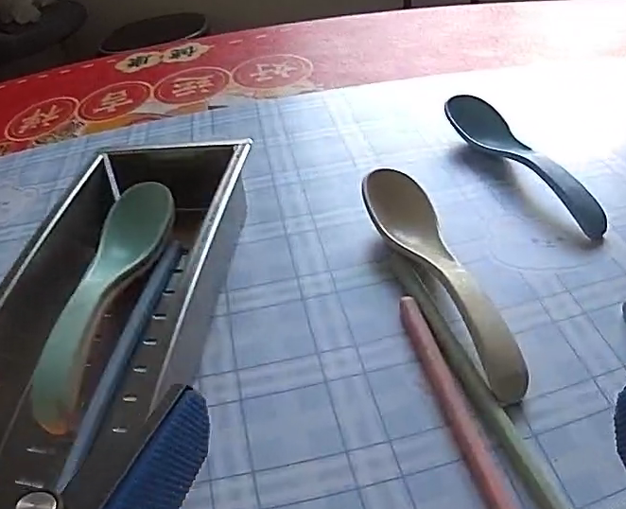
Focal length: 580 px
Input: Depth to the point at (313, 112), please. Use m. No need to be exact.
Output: 0.42 m
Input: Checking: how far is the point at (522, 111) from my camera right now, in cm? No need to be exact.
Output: 40 cm
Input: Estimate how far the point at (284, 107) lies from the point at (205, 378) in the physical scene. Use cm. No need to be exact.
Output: 26 cm
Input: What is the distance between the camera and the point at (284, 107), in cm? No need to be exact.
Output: 43 cm
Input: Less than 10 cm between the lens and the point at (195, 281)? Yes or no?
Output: no
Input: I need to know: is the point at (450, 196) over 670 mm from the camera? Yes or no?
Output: no
